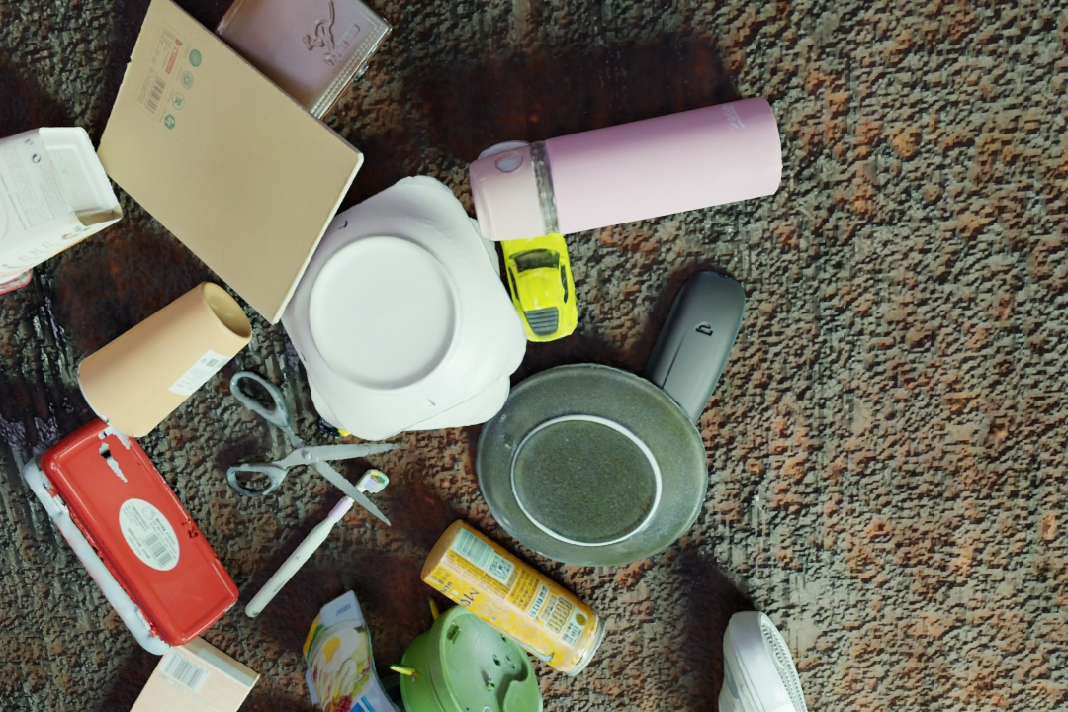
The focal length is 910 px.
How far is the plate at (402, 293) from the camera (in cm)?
64.9
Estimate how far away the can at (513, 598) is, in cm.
73.2
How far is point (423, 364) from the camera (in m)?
0.703
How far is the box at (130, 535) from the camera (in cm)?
78.5
